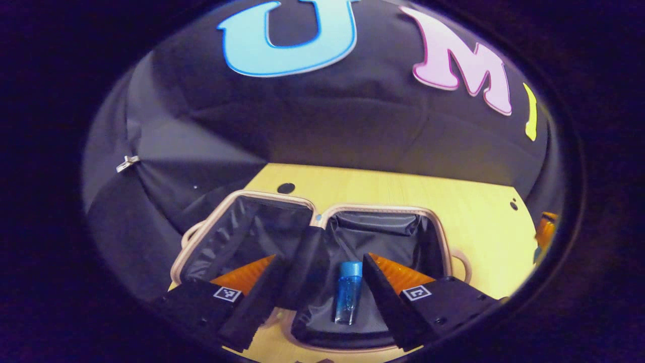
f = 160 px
How far off is the spot at pixel (361, 115) from the spot at pixel (420, 260)? (Unit: millimetres) Say it as you would aloud.
Answer: three hundred seventy-six millimetres
How far away from the viewer does the spot at pixel (437, 210) sit? (Unit: millimetres) Say it as you would aloud.
Answer: three hundred sixty-one millimetres
Which one is farther, camera-wise: the spot at pixel (303, 241) or the spot at pixel (299, 149)?
Answer: the spot at pixel (299, 149)
What's the depth to the spot at pixel (393, 146)? (Unit: millimetres) Say it as you would aloud.
Answer: three hundred ninety-five millimetres
Estimate how far from the lens the spot at pixel (332, 126) is. (Unit: millimetres) Say it as you would aloud.
Answer: three hundred seventy-nine millimetres
What's the range from the camera to the spot at pixel (420, 260)? (Unit: millimetres) Say it as you would aloud.
Answer: two hundred thirty-nine millimetres
